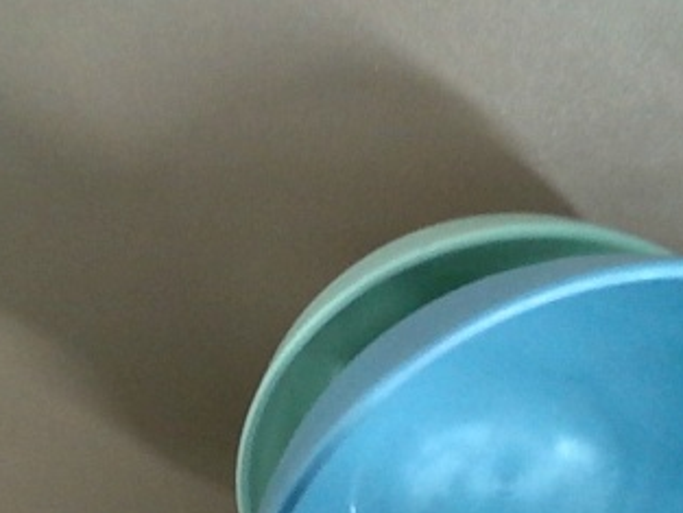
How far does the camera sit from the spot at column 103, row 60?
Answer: approximately 212 mm
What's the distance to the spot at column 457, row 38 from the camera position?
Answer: approximately 218 mm
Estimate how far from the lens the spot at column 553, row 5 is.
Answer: approximately 217 mm
